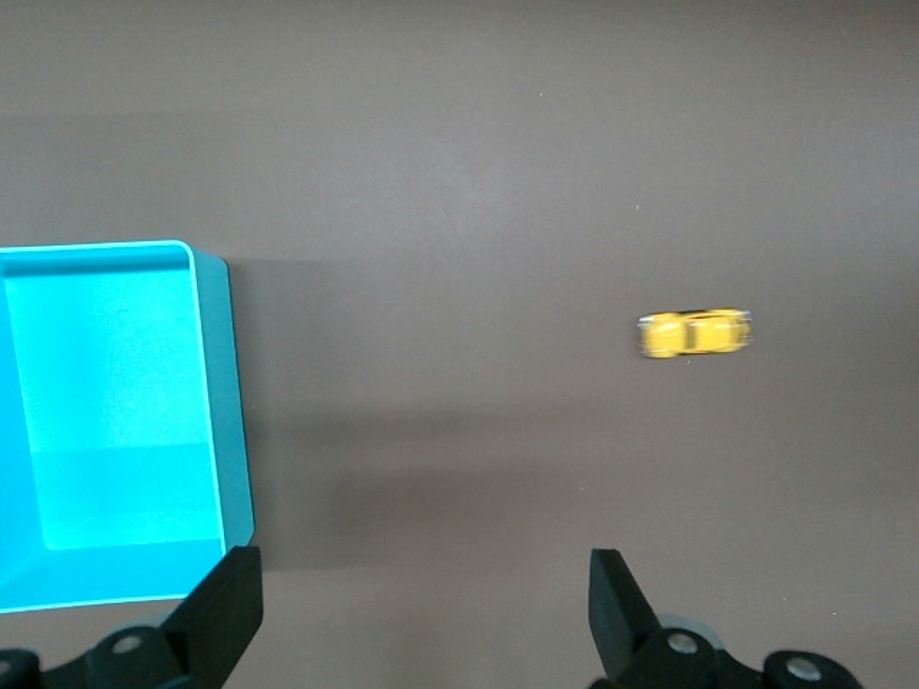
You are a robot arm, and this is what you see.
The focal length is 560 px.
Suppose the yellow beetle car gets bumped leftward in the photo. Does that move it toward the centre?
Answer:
Yes
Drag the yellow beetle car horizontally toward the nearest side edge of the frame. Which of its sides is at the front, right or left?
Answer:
Right
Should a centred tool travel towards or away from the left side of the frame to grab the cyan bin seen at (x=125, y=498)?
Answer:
Towards
